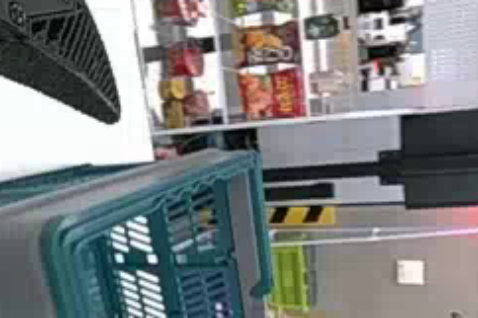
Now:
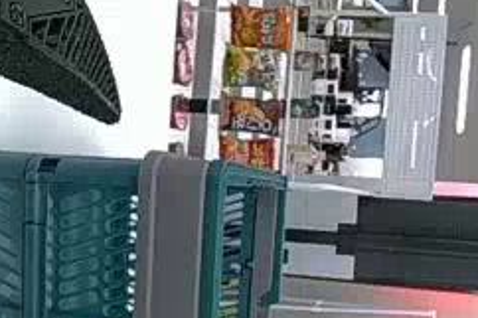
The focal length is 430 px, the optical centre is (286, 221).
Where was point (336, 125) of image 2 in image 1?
[389, 22]
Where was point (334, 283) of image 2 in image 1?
[392, 207]
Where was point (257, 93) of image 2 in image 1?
[271, 18]
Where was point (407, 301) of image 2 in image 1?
[474, 217]
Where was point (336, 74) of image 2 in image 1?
out of view
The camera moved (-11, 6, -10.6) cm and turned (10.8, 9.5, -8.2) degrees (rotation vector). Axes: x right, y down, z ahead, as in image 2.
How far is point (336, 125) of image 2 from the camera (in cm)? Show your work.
Match in image 1: (389, 22)
Lens distortion: small
Without the rotation = (389, 22) rotated by (-10.8, -9.5, 8.2) degrees = (331, 128)
Shift in x = 331 − 336 = -5 px, too small to triangulate
Depth by eye ≈ 803.3 cm
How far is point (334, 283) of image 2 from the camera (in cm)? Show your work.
Match in image 1: (392, 207)
Lens distortion: small
Without the rotation = (392, 207) rotated by (-10.8, -9.5, 8.2) degrees = (315, 298)
Shift in x = 315 − 334 = -19 px
Pixels from centre = 315 − 286 = 29 px
Depth = (focal length × move right − pixels from centre × move ahead) ÷ shift = (430 × (-11) − 29 × (-10.6)) ÷ (-19) = (-4730 − (-307.4)) ÷ (-19) = -4422.6 ÷ (-19) = 232.8 cm
